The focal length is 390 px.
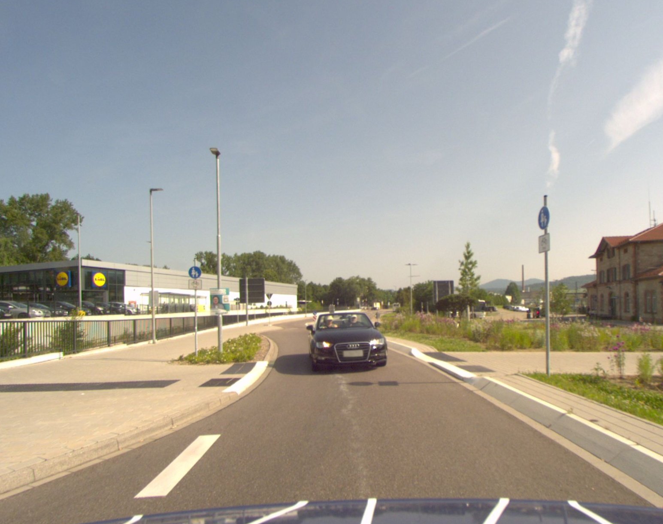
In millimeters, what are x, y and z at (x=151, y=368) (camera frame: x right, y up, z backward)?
(-5259, -3208, -11997)

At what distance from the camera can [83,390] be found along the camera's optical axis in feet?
27.2

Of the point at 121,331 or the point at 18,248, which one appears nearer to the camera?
the point at 121,331

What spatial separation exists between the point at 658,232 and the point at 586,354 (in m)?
39.2

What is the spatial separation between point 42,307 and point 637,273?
171 ft

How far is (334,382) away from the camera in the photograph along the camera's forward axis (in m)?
8.16

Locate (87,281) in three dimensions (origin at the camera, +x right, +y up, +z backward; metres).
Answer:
(-29.76, -2.80, -52.16)

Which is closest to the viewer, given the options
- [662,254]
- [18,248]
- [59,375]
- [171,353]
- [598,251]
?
[59,375]

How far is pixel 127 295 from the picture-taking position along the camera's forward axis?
190ft

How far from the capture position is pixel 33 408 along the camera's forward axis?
6.78m

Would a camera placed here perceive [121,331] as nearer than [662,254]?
Yes

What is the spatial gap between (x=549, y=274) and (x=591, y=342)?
24.2 ft

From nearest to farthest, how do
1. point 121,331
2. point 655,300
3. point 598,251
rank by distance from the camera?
1. point 121,331
2. point 655,300
3. point 598,251

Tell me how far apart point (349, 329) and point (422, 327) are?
951cm

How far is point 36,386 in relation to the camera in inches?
355

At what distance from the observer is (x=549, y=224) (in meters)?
6.39

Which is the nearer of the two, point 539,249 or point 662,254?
point 539,249

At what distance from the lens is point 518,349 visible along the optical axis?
12.1 metres

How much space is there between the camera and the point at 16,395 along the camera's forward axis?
7930 millimetres

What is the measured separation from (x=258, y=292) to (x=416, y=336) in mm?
31324

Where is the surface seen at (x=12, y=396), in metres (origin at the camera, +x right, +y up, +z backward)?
(-5.95, -2.58, -7.84)

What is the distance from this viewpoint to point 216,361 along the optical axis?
11475 millimetres

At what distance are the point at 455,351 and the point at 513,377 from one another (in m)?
4.00
